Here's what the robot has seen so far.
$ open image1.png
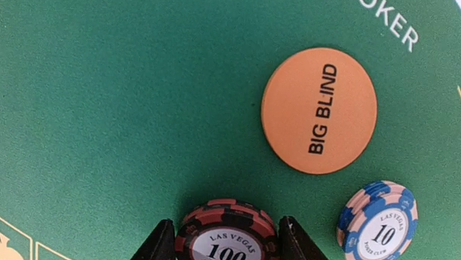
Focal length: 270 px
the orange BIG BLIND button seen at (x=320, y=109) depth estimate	10 cm.
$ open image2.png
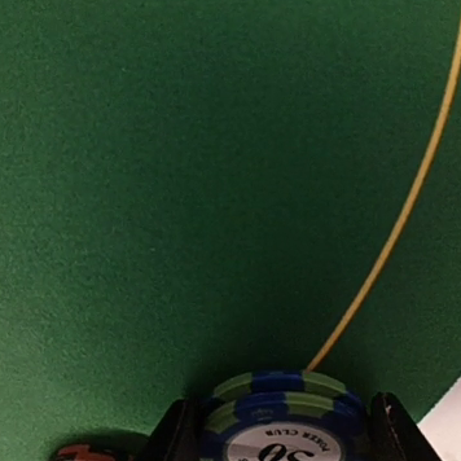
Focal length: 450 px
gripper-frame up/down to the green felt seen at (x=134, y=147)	Up: 6 cm.
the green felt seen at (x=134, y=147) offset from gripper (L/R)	Left: 3 cm.
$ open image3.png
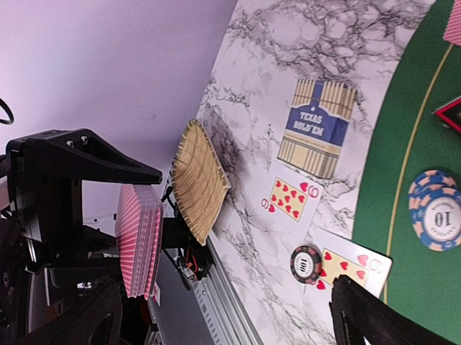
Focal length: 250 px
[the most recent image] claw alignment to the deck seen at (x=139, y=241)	Left: 4 cm and up: 0 cm.
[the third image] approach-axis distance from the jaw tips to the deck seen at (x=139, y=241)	3 cm.
